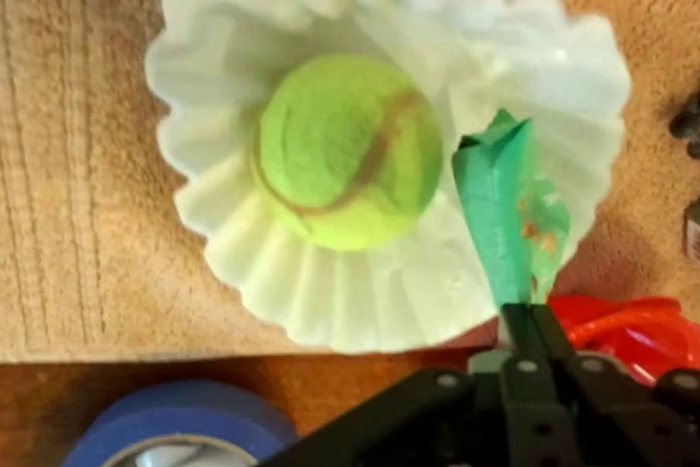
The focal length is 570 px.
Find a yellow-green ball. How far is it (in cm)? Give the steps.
Location: (349, 156)
Edge pixels: (297, 68), (400, 234)
Size in pixels = sqrt((400 - 297)^2 + (234 - 68)^2) = 195 px
Actual size: about 6.0 cm
Depth = focal length * actual size / size in pixels = 570 * 6.0 / 195 = 17.5 cm
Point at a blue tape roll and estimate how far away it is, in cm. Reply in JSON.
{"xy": [175, 420], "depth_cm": 23.8}
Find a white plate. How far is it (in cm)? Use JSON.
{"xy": [353, 303], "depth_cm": 22.2}
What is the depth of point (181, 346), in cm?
24.9
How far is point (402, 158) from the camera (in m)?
0.172
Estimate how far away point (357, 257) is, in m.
0.232
